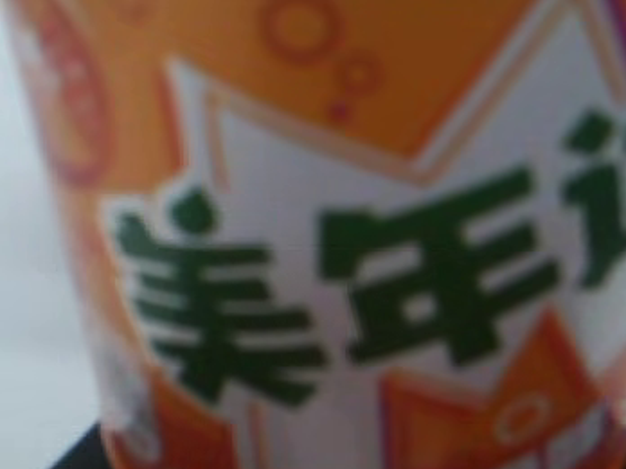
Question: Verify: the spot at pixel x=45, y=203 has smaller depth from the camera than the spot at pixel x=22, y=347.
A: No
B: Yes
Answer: A

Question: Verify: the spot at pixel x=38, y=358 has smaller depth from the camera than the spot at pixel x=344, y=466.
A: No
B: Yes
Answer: A

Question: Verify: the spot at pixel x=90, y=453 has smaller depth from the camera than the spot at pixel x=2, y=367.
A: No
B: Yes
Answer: B

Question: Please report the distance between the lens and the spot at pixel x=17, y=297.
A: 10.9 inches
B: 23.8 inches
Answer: A

